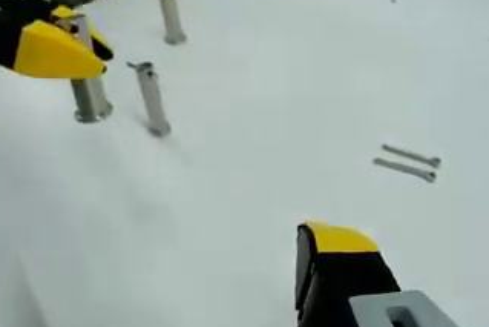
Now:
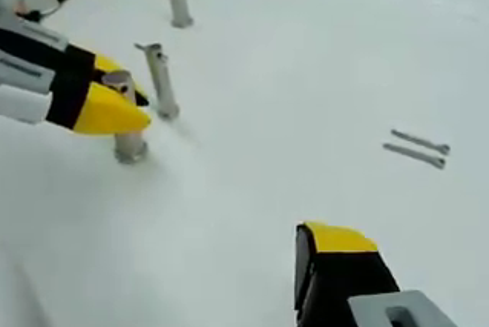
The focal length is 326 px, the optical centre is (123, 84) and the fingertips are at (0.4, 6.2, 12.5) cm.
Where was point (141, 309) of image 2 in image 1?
[135, 314]
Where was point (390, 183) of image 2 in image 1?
[381, 196]
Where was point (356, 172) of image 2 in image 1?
[347, 186]
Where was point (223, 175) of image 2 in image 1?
[214, 189]
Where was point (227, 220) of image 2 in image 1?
[219, 231]
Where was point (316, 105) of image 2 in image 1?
[307, 120]
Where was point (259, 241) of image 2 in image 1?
[252, 250]
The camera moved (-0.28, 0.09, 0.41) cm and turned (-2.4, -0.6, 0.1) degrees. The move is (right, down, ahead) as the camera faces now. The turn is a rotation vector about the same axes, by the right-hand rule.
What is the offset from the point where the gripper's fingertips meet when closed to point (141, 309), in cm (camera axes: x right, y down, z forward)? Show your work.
Match in image 1: (135, 314)
Lens distortion: too large to triangulate
Depth by eye ≈ 14.0 cm
Right of the camera ≈ 1.0 cm
Down from the camera ≈ 11.7 cm
From the fingertips = (right, down, depth) - fingertips = (1.0, 11.7, 14.0) - (0.4, 6.2, 12.5) = (0.6, 5.5, 1.5) cm
Between the fingers? no
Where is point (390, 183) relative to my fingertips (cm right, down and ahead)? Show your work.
Match in image 1: (381, 196)
Lens distortion: too large to triangulate
Depth by eye ≈ 14.5 cm
Right of the camera ≈ 16.7 cm
Down from the camera ≈ 6.2 cm
From the fingertips = (right, down, depth) - fingertips = (16.7, 6.2, 14.5) - (0.4, 6.2, 12.5) = (16.3, 0.0, 2.0) cm
Between the fingers? no
